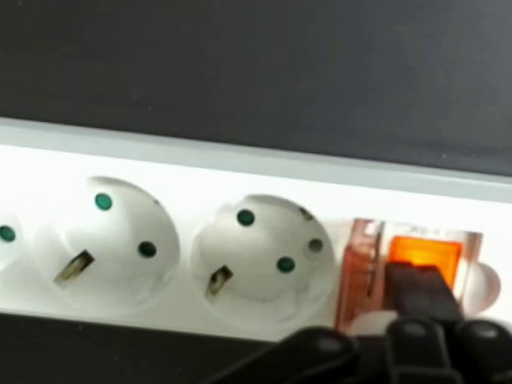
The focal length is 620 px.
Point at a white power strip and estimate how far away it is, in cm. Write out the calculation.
Location: (37, 192)
Opposite edges: (153, 327), (175, 139)
Span in the image = √((175 − 153)² + (327 − 139)²) = 189 px
Actual span ≈ 5.7 cm
Distance from the camera = focal length × actual span ÷ span in the image = 620 × 5.7 ÷ 189 = 18.7 cm
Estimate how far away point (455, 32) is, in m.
0.186
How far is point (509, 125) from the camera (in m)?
0.195
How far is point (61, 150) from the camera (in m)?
0.169
